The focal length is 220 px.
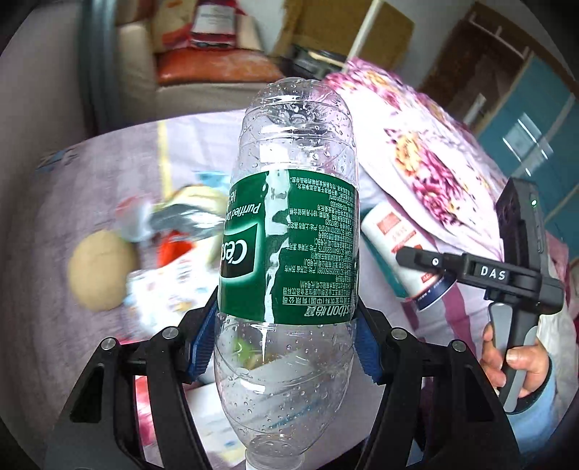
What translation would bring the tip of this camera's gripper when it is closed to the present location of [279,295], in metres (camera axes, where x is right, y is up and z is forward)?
(-0.001, 0.013, -0.050)

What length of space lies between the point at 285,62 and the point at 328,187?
1890mm

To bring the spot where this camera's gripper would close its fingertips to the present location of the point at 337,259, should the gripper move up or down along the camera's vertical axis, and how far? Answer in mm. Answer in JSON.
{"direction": "up", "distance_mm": 25}

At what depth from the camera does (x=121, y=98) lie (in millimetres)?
650

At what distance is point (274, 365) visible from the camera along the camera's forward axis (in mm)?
77

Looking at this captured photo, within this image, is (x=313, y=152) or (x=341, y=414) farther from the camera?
(x=341, y=414)

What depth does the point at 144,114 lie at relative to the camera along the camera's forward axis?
31.29 inches

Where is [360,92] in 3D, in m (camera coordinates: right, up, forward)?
(0.261, 0.483, 0.601)

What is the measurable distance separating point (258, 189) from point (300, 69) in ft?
5.931

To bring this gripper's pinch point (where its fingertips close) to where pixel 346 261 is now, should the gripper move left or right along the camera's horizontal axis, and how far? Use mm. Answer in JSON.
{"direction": "right", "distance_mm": 27}

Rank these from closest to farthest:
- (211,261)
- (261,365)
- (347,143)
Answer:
(261,365), (347,143), (211,261)

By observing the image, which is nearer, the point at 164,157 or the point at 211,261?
the point at 211,261

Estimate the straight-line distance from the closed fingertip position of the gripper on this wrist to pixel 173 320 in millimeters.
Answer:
108

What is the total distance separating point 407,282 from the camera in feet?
0.594

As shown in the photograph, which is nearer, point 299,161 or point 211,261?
point 299,161

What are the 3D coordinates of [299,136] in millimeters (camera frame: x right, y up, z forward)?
(7, 45, 94)

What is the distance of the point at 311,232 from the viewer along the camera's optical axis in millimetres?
84

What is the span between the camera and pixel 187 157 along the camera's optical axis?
0.322m

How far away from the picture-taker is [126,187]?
262mm

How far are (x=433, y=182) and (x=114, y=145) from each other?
0.694 meters

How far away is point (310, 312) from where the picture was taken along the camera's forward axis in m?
0.080

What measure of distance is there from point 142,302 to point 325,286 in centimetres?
17.1

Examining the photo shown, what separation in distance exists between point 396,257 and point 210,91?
106.6 cm

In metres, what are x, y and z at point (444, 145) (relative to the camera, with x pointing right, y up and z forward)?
(0.501, 0.279, 0.516)

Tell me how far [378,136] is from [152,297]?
635 mm

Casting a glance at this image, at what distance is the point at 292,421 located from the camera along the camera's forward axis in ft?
0.241

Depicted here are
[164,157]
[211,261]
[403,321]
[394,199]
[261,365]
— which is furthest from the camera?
[394,199]
